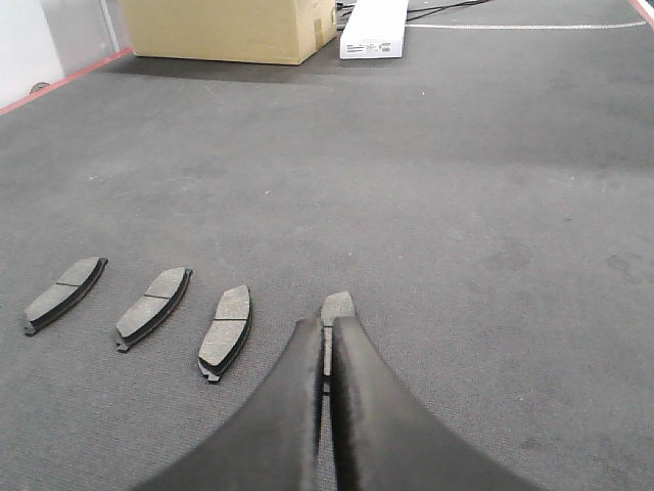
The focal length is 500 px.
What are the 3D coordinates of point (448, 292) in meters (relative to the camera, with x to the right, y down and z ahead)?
(0.122, 0.063, 0.502)

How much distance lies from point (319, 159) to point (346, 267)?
262 millimetres

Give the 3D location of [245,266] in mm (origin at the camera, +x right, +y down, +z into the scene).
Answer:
(-88, 42, 560)

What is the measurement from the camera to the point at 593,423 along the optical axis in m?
0.376

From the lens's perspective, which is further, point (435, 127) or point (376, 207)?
point (435, 127)

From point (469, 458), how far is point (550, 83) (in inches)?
39.59

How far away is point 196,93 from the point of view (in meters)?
1.038

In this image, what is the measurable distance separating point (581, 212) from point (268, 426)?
1.987 feet

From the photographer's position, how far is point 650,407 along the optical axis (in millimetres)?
383

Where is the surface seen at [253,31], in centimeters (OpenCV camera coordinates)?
(-15.8, -44.0, 113.2)

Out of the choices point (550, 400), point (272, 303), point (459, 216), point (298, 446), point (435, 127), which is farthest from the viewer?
point (435, 127)

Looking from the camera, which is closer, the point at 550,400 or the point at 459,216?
the point at 550,400

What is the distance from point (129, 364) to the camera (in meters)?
0.458

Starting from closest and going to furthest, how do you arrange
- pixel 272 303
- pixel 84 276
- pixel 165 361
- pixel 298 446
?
1. pixel 298 446
2. pixel 165 361
3. pixel 272 303
4. pixel 84 276

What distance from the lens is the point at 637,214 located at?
0.586m

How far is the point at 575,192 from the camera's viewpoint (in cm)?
63.2

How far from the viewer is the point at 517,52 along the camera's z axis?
3.629 ft

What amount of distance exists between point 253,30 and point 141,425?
940mm

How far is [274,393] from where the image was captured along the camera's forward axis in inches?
3.59

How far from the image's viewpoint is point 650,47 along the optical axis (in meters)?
1.065

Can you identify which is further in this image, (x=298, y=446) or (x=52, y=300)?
(x=52, y=300)

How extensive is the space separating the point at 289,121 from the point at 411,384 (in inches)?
22.96

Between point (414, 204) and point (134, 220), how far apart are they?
0.360 meters
